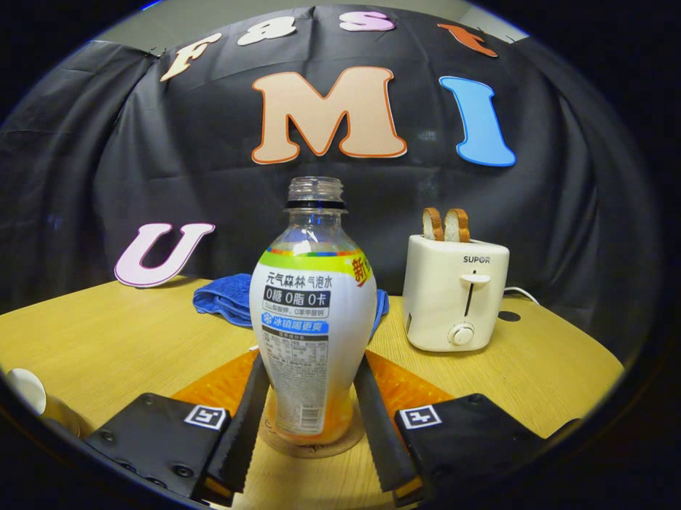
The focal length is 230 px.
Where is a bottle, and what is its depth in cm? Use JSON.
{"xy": [312, 287], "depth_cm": 9.4}
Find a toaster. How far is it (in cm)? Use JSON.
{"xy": [467, 300], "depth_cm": 23.5}
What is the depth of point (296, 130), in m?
0.49
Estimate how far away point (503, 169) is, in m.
0.43
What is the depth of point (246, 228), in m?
0.59
